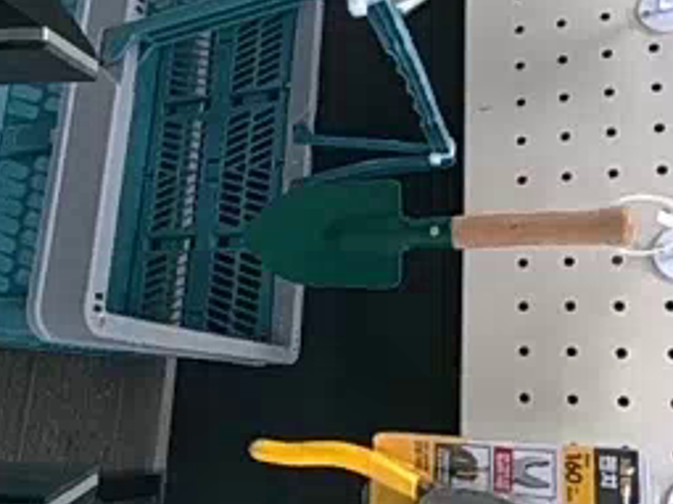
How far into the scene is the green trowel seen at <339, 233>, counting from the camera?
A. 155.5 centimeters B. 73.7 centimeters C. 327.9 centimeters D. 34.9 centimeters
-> D.
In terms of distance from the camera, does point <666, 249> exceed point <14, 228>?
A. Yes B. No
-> A.
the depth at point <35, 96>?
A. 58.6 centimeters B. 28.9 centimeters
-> B.
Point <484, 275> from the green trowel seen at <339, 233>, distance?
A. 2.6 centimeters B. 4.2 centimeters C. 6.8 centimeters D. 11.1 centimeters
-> D.
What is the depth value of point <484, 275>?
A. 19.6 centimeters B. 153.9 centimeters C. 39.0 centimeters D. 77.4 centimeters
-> C.
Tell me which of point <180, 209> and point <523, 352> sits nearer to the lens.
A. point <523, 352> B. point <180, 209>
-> A.
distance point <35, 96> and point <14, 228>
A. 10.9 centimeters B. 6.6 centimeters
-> B.
